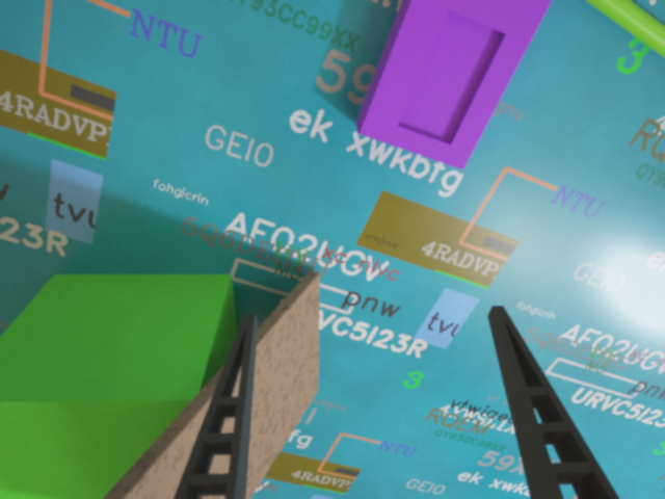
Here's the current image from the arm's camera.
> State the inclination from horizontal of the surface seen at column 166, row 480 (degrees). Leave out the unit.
64
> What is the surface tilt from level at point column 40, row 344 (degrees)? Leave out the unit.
90
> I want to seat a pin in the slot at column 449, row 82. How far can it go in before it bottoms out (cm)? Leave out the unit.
0.3
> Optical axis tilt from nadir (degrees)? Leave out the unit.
31
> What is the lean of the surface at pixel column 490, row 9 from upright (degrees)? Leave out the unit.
90
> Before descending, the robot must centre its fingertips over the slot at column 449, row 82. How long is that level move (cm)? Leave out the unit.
5.6
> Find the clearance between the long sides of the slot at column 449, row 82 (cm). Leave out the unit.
2.7
